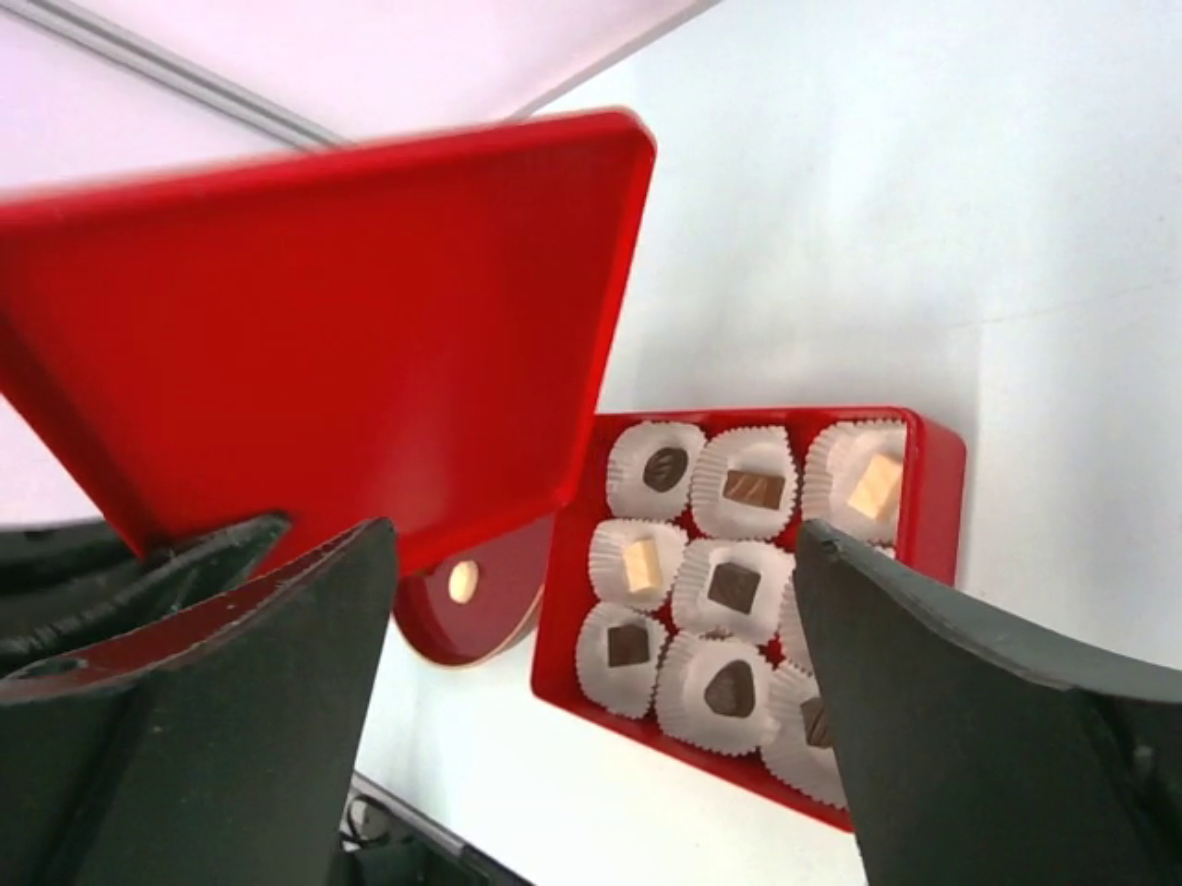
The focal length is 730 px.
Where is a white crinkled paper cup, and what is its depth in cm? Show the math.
Pixel: (614, 536)
Opposite edges: (623, 604), (644, 521)
Size in pixels = sqrt((644 - 623)**2 + (604 - 521)**2) = 86 px
Actual size ~ 5.9 cm
Distance from the camera = focal length * actual size / size in pixels = 730 * 5.9 / 86 = 50.1 cm
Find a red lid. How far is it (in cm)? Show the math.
Pixel: (335, 340)
Opposite edges: (25, 416), (614, 324)
Size in pixels = sqrt((614 - 25)**2 + (416 - 324)**2) = 596 px
Actual size ~ 19.6 cm
Distance from the camera = focal length * actual size / size in pixels = 730 * 19.6 / 596 = 24.0 cm
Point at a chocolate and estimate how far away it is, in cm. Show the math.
Pixel: (728, 693)
Opposite edges: (729, 663), (729, 715)
Size in pixels = 715 - 663 = 52 px
Actual size ~ 3.0 cm
Distance from the camera = focal length * actual size / size in pixels = 730 * 3.0 / 52 = 42.1 cm
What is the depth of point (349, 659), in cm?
11.9
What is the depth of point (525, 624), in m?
0.56
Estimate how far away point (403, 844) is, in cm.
63.2
